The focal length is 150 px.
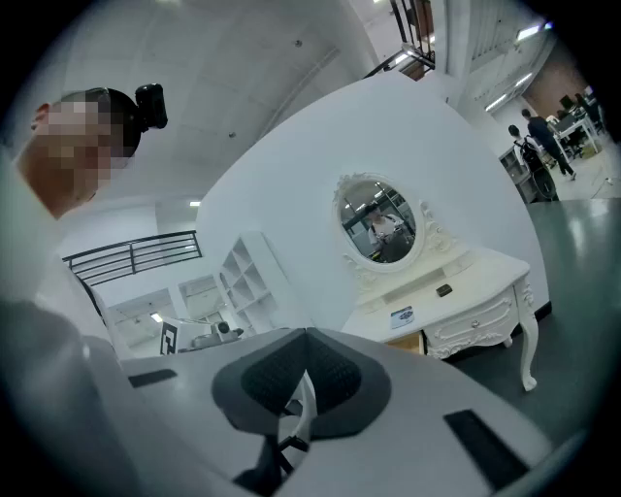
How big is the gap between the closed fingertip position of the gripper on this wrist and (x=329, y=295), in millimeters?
1252

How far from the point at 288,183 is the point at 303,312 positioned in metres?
1.185

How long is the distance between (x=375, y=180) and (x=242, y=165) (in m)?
1.615

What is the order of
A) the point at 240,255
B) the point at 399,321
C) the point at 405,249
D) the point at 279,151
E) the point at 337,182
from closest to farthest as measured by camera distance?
the point at 399,321
the point at 405,249
the point at 337,182
the point at 279,151
the point at 240,255

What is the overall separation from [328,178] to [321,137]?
0.334 meters

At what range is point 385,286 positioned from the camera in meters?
0.854

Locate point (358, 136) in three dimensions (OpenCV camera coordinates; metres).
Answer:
(0.329, -0.795, 0.790)

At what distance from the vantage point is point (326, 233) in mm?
1164

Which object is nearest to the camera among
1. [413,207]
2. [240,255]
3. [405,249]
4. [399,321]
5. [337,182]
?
[399,321]

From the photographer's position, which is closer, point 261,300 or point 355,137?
point 355,137

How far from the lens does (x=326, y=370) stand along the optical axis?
0.077m

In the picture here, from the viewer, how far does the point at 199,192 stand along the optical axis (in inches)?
128.77

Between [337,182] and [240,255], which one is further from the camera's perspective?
[240,255]

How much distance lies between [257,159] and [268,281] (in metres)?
1.319

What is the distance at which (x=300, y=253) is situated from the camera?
1.379m

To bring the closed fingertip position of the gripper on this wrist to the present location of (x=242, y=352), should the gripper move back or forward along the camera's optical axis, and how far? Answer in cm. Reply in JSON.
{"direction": "back", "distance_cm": 4.0}

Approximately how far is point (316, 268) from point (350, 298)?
1.293ft

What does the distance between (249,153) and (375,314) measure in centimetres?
202.2

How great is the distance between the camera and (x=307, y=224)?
4.112ft

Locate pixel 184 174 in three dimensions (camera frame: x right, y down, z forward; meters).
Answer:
(-2.997, -1.972, 2.637)

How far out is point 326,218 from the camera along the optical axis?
1128mm

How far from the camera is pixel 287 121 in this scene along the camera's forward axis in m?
1.072

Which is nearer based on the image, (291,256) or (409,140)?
(409,140)

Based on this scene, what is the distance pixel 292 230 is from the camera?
1363mm

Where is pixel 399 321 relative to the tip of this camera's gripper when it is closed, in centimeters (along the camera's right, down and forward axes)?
(42.2, 25.0, 47.3)

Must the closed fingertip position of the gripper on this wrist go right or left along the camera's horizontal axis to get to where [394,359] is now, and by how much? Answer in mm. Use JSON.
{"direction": "right", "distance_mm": 49}

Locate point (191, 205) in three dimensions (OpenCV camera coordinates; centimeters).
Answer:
(-330.6, -142.6, 336.4)
